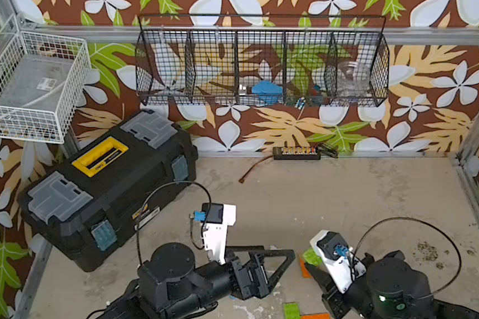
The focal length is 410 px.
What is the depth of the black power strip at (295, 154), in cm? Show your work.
Opposite edges: (271, 154), (319, 154)
Physical size ~ 14.2 cm
Size in pixels = 319 - 271 = 48 px
Distance = focal length * physical size / size in pixels = 410 * 14.2 / 48 = 121.3 cm
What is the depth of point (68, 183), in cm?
92.0
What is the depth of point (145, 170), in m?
0.971
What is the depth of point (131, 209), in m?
0.963
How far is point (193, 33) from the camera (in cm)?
93.4
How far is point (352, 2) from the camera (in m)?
0.909
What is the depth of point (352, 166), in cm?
121.1
